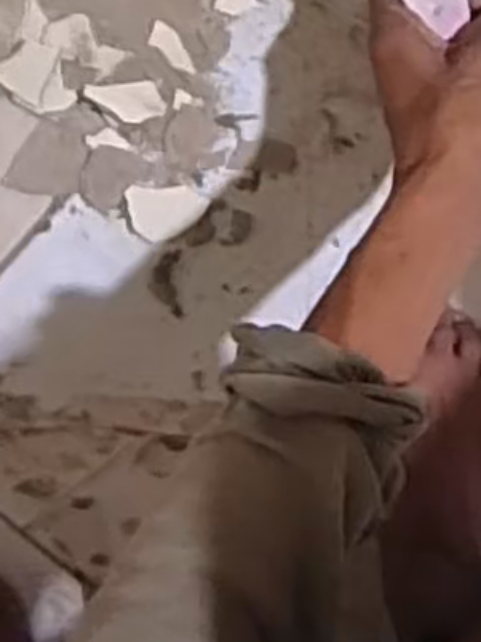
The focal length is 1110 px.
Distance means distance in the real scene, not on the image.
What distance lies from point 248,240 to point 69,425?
139mm

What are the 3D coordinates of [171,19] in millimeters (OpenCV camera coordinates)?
(-36, -158, 577)

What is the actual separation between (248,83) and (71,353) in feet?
0.569

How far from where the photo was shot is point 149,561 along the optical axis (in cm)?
36.2

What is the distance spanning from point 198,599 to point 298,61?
0.323 meters

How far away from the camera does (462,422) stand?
0.582m

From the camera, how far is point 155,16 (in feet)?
1.896

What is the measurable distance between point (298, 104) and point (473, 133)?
15.3cm

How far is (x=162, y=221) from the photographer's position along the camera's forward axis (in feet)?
1.951

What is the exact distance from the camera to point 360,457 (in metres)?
0.405

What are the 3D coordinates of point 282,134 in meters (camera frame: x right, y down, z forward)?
(0.022, -0.100, 0.593)

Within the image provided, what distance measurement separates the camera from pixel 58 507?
62.5 centimetres

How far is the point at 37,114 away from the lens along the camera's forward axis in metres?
0.579

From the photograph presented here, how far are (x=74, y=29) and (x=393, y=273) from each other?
0.775ft

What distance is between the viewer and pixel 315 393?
38.7 centimetres

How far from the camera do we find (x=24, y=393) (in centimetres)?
61.3

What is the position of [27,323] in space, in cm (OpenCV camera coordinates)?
(-11.3, 0.1, 61.0)

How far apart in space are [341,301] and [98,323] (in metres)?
0.219
